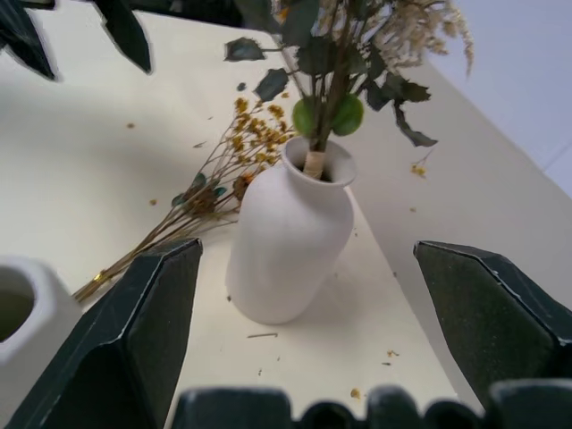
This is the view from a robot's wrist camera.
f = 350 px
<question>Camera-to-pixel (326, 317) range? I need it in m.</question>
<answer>0.307 m</answer>
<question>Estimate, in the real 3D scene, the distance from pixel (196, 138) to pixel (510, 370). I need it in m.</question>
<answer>0.397 m</answer>
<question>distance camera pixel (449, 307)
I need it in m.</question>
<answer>0.087 m</answer>
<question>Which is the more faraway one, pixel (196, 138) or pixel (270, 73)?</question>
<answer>Pixel (196, 138)</answer>
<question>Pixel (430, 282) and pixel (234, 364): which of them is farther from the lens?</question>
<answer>Pixel (234, 364)</answer>
